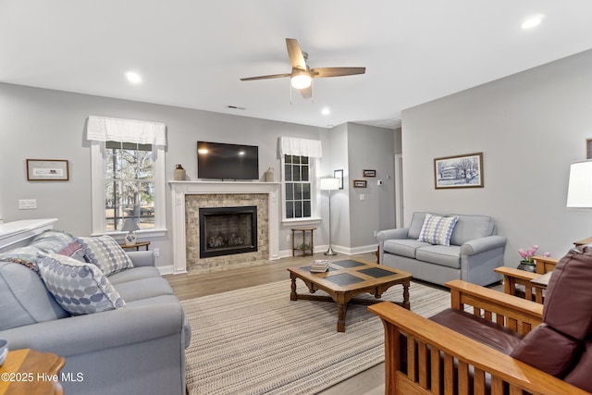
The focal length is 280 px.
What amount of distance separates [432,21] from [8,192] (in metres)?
5.14

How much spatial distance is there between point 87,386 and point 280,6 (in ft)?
8.78

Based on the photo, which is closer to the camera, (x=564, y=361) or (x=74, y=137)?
(x=564, y=361)

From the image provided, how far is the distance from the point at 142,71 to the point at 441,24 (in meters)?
3.19

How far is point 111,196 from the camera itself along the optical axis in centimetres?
418

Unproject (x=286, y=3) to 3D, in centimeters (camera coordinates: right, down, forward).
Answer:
(-8, -151, 216)

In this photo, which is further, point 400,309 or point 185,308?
point 185,308

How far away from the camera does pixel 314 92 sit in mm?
3988

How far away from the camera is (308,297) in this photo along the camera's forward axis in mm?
3137

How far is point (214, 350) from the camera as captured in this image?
2.21m

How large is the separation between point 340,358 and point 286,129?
4.41m

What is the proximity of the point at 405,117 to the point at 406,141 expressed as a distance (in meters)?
0.41

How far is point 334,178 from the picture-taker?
5637mm

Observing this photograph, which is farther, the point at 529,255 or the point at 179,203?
the point at 179,203

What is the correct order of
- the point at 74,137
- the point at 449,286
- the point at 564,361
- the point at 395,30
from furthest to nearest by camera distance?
the point at 74,137 → the point at 395,30 → the point at 449,286 → the point at 564,361

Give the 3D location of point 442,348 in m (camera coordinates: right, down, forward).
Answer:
(0.60, 0.62, 1.14)

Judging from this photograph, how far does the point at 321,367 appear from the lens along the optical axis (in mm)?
1959

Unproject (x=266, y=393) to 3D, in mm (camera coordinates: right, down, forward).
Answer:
(-181, 1215, 1721)

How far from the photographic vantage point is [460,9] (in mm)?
2246

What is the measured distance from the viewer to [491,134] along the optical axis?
12.4 ft

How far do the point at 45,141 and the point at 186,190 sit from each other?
6.12 feet

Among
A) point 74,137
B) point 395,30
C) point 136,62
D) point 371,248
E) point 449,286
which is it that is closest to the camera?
point 449,286

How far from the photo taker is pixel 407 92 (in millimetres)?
4098
